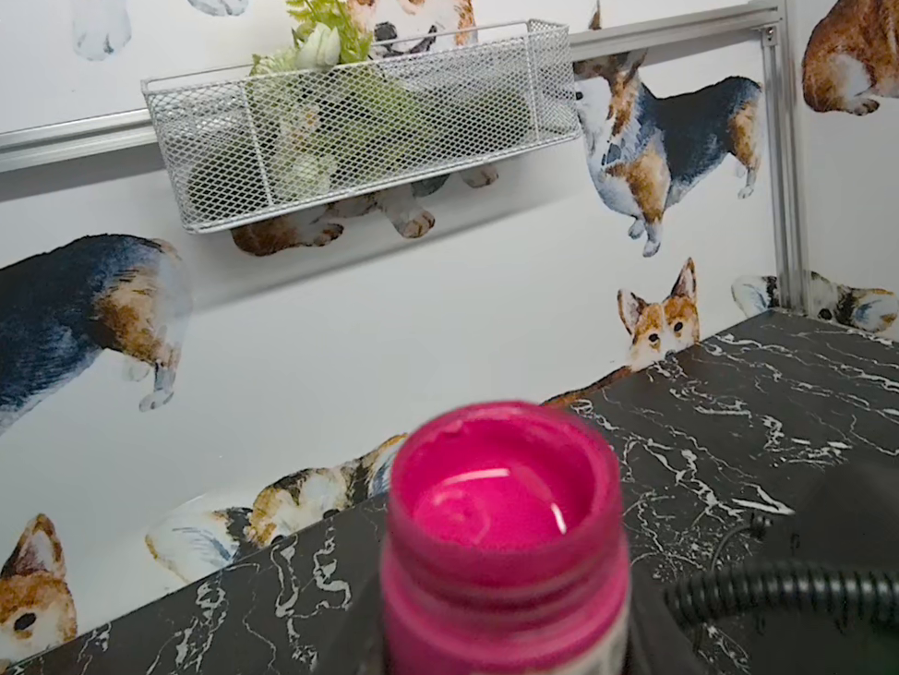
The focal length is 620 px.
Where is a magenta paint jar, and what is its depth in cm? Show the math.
Pixel: (484, 666)
Opposite edges: (383, 605), (629, 588)
Apparent size = √((629 − 383)² + (605 − 588)²) = 247 px
Physical size ≈ 3.0 cm
Depth = focal length × physical size / apparent size = 620 × 3.0 / 247 = 7.5 cm
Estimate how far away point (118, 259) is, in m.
0.586
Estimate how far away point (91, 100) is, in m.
0.562
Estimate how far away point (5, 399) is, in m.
0.552
